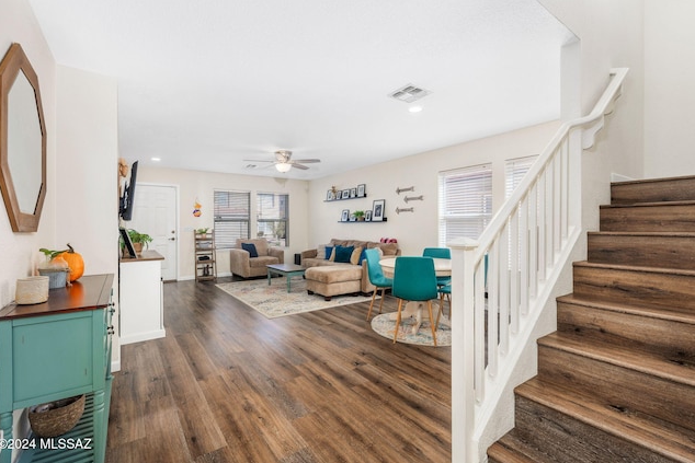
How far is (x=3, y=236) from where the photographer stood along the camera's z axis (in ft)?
4.61

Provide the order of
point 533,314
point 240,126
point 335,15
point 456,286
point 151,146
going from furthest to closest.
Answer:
point 151,146, point 240,126, point 335,15, point 533,314, point 456,286

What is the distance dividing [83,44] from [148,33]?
527 millimetres

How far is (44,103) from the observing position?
7.18ft

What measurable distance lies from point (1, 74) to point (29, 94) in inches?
19.0

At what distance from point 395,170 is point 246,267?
3759mm

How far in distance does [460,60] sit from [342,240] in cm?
531

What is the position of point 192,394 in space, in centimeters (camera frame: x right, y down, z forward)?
(-113, 119, 230)

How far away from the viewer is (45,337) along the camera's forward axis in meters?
1.34

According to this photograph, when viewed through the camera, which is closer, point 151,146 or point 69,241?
point 69,241

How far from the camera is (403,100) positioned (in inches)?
129

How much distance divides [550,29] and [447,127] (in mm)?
2133

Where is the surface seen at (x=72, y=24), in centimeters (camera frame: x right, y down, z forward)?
(-175, -132, 201)

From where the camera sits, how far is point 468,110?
359cm

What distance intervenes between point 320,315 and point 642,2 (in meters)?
4.46

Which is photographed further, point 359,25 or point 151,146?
point 151,146

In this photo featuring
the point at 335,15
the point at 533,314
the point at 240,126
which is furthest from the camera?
the point at 240,126

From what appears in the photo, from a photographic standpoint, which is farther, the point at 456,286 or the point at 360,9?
the point at 360,9

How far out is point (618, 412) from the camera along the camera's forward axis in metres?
1.31

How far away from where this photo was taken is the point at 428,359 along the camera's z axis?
281 cm

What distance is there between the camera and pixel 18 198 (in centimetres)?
156

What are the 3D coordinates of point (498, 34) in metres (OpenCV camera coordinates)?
(1.04, -1.36, 2.19)

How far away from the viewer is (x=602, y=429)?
1.22 meters
